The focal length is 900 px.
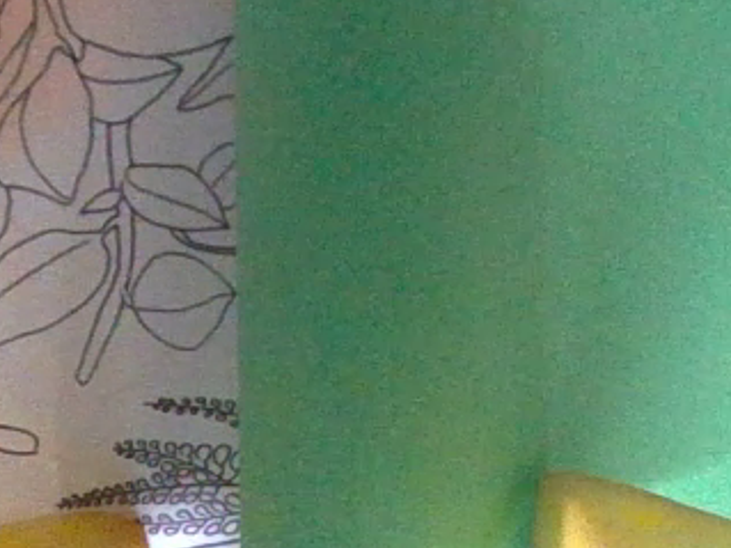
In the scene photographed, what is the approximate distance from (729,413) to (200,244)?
6.1 cm

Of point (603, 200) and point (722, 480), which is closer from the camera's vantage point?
point (603, 200)

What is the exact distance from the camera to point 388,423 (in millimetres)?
89

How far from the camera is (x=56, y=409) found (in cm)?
8.1

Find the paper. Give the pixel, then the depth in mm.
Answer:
[619, 104], 80 mm

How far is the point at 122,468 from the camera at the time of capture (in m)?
0.086

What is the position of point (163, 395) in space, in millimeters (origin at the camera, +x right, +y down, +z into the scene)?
(-19, 11, 83)

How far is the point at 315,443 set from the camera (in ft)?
0.289

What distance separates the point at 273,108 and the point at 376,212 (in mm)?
13

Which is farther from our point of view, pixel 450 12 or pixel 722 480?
pixel 722 480

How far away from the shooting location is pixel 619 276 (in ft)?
0.290

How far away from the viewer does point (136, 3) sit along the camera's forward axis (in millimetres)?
66

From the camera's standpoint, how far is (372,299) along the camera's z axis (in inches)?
3.24

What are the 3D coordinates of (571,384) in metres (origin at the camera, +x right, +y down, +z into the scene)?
(0.021, 0.011, 0.093)

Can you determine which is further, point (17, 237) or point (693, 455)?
point (693, 455)

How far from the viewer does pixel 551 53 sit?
0.250ft

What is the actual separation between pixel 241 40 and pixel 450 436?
0.045 meters
